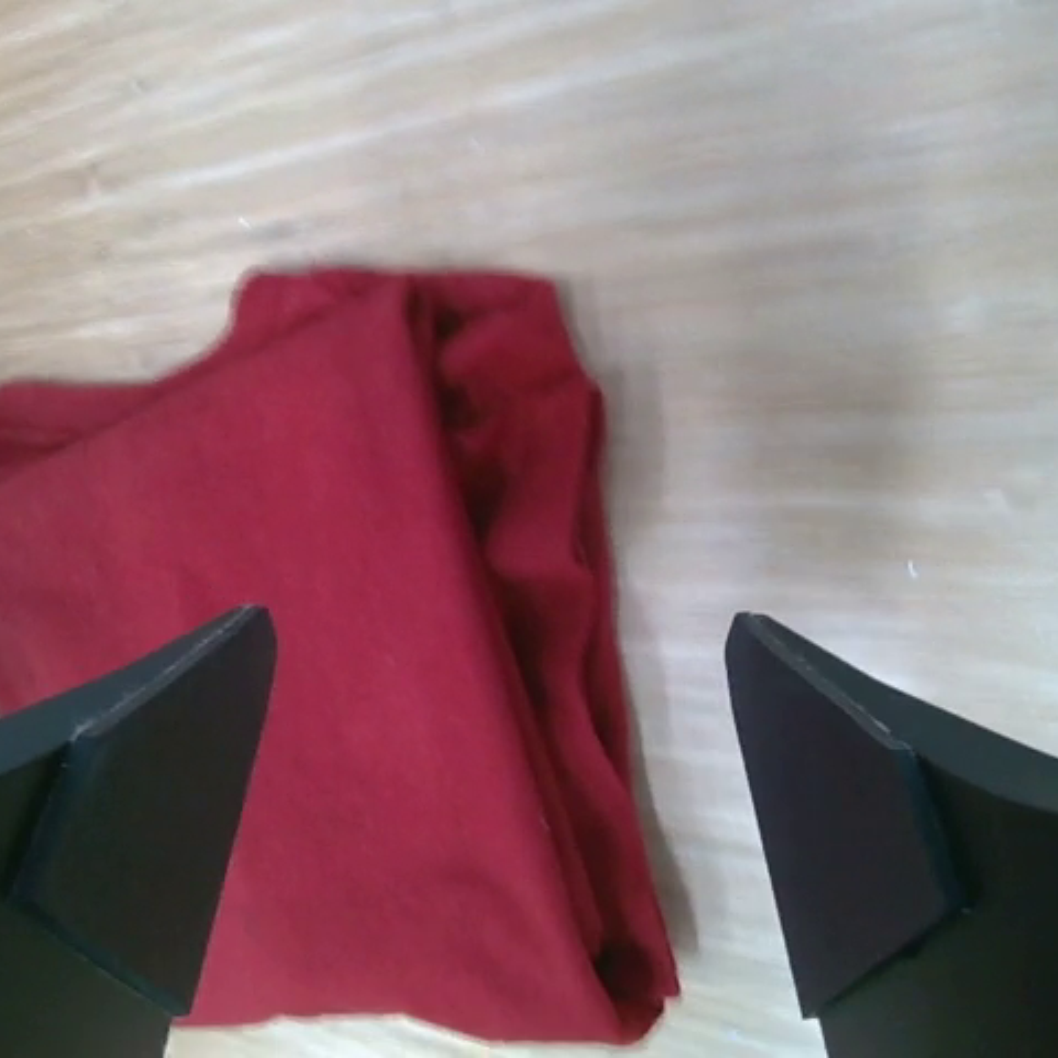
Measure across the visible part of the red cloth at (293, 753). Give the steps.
Real span ≈ 21.4 cm
Opposite edges: (235, 303), (327, 1011)
Span in the image = √((327 − 235)² + (1011 − 303)²) = 714 px
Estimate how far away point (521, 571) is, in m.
0.221
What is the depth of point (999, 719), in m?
0.195
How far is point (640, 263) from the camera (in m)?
0.217
